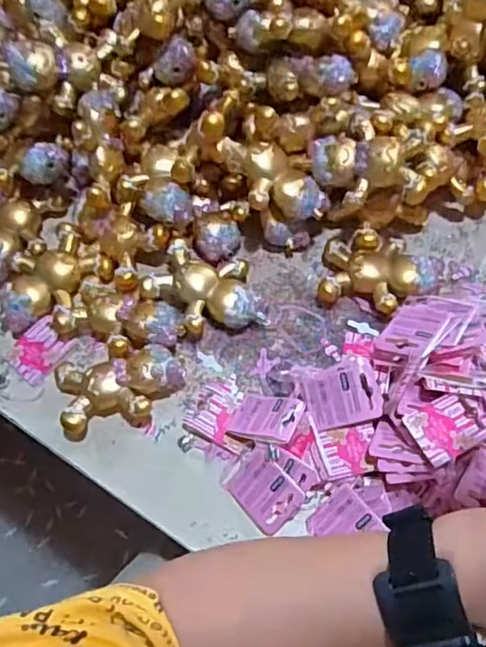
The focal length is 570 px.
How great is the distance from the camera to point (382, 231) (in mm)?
578

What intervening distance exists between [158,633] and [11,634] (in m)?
0.06

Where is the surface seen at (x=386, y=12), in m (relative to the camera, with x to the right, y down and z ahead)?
(0.141, -0.297, 0.597)

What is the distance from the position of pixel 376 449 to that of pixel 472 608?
20.8 centimetres

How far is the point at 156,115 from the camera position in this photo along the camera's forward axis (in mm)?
592

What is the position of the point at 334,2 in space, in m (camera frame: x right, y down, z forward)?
(0.087, -0.291, 0.572)

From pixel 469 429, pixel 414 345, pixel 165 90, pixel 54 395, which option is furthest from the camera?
pixel 165 90

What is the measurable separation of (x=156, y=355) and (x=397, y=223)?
28.2cm

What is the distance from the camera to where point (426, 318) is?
0.49 metres

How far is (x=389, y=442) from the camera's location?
0.44m

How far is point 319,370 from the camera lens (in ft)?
1.60

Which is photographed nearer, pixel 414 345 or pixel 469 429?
pixel 469 429

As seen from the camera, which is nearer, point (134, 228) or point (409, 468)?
point (409, 468)

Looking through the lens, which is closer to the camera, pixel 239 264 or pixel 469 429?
pixel 469 429

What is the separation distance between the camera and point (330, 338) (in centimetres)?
52.7

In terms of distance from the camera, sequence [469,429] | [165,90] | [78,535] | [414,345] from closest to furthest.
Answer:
[469,429], [414,345], [165,90], [78,535]

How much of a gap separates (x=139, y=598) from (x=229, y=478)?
8.52 inches

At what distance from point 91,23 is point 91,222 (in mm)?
213

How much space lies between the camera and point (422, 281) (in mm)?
521

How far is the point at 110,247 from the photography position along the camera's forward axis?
1.877 ft

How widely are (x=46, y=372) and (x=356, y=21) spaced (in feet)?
1.41

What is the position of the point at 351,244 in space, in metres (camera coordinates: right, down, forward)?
(0.110, -0.076, 0.583)

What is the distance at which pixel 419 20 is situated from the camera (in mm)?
656
